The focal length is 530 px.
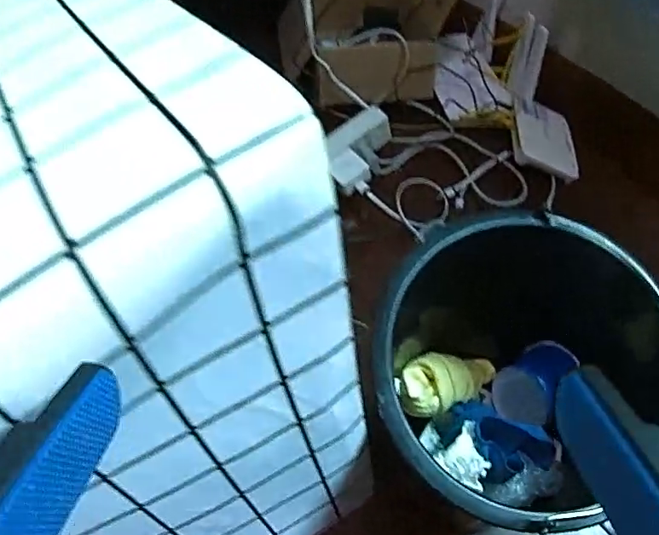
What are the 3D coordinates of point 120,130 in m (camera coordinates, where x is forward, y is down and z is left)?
(0.152, -0.042, 0.067)

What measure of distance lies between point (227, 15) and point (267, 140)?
3.150 ft

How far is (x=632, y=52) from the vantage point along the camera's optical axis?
2.331ft

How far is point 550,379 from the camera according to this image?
441 mm

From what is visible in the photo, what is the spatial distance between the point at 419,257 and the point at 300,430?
0.538 ft

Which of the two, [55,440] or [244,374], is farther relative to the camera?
[244,374]

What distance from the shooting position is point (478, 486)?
0.41 m

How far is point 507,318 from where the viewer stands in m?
0.49

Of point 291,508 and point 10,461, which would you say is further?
point 291,508

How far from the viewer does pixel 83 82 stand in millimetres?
170

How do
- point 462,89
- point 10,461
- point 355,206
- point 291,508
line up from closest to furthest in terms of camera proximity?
point 10,461
point 291,508
point 355,206
point 462,89

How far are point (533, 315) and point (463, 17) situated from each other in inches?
29.30

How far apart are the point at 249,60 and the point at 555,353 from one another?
0.41 m

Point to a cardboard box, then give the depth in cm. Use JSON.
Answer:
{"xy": [372, 58], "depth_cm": 77.0}

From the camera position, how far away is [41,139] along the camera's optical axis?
15.2cm

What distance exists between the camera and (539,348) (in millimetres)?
482

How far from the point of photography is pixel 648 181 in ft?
2.49

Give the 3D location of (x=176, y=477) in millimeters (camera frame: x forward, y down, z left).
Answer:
(229, 102, 73)
